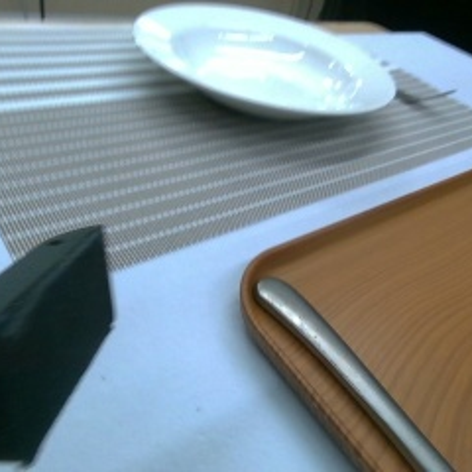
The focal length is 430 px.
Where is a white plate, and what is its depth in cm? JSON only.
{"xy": [268, 63], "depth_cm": 39.9}
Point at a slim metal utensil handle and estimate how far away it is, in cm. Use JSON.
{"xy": [280, 299], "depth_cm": 18.4}
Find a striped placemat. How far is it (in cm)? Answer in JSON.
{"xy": [95, 144], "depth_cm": 25.8}
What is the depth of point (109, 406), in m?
0.15
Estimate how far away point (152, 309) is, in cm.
17.9
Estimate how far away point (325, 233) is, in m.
0.22
